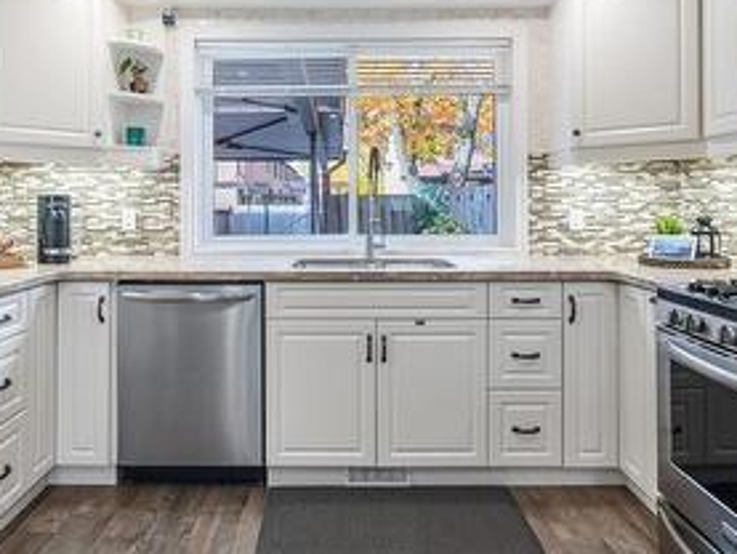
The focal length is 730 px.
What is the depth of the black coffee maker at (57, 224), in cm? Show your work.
Edges: (55, 193), (54, 264)
Real span ≈ 32.1 cm
Span in pixels = √((55 − 54)² + (264 − 193)²) = 71 px
Depth = focal length × real span / span in pixels = 730 × 32.1 / 71 = 330.0 cm
